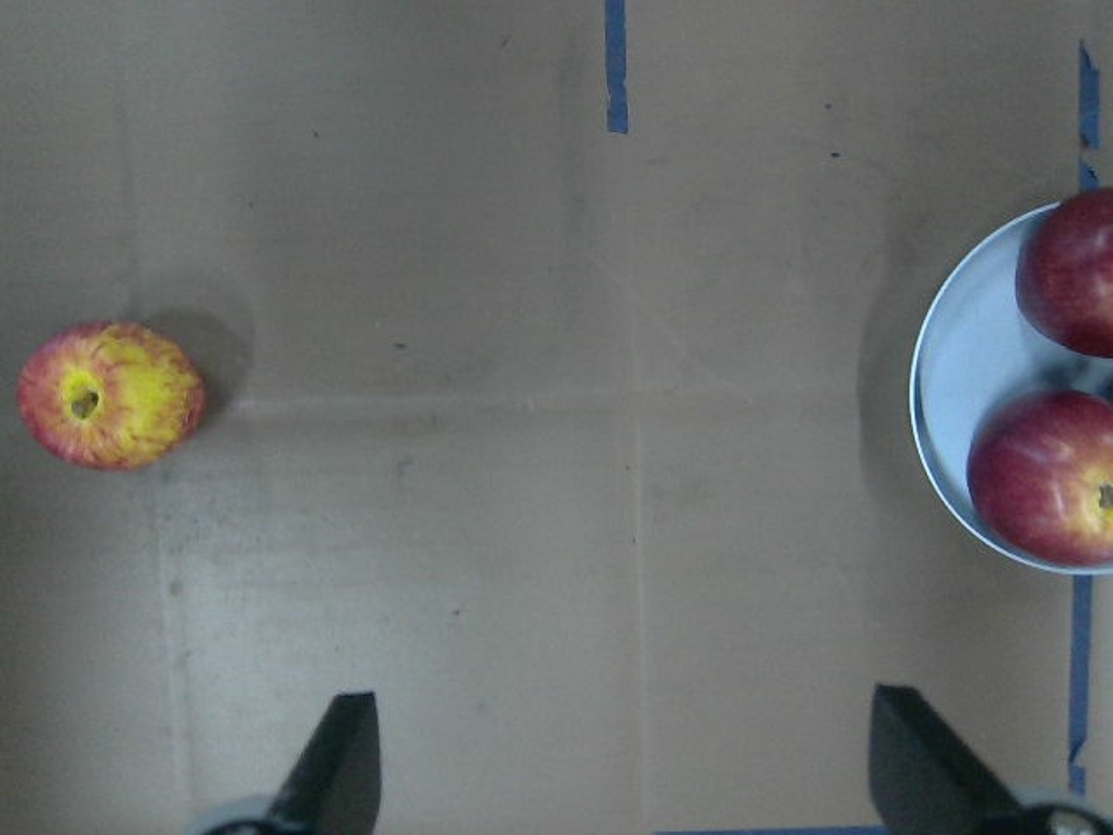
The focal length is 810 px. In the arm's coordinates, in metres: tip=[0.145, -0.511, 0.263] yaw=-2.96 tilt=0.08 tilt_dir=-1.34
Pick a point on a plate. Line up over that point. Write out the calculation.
Plate: pixel (979, 355)
Going straight down, the gripper lands at: (590, 519)
Error right in the image: about 0.198 m
Error up in the image: about 0.081 m
Image right, in the arm's axes = (cos(yaw), sin(yaw)) = (cos(-2.96), sin(-2.96)) = (-0.984, -0.181)
Image up, in the arm's axes = (-sin(yaw), cos(yaw)) = (0.181, -0.984)
Move = error right * image right + error up * image up = 0.198 * (-0.984, -0.181) + 0.081 * (0.181, -0.984) = (-0.180, -0.116) m
Goal = tip + move = (0.145, -0.511) + (-0.180, -0.116) = (-0.035, -0.627) m
Length of the move = sqrt((-0.180)^2 + (-0.116)^2) = 0.214 m
Lined up before moving (within 0.02 m)? 0.214 >= 0.02, so no
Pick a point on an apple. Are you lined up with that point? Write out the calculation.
Apple: pixel (110, 392)
Going straight down, the gripper lands at: (590, 519)
Error right in the image: about -0.210 m
Error up in the image: about 0.069 m
Image right, in the arm's axes = (cos(yaw), sin(yaw)) = (cos(-2.96), sin(-2.96)) = (-0.984, -0.181)
Image up, in the arm's axes = (-sin(yaw), cos(yaw)) = (0.181, -0.984)
Move = error right * image right + error up * image up = -0.210 * (-0.984, -0.181) + 0.069 * (0.181, -0.984) = (0.219, -0.030) m
Goal = tip + move = (0.145, -0.511) + (0.219, -0.030) = (0.364, -0.541) m
Length of the move = sqrt(0.219^2 + (-0.030)^2) = 0.221 m
Lined up (within 0.02 m)? 0.221 >= 0.02, so no
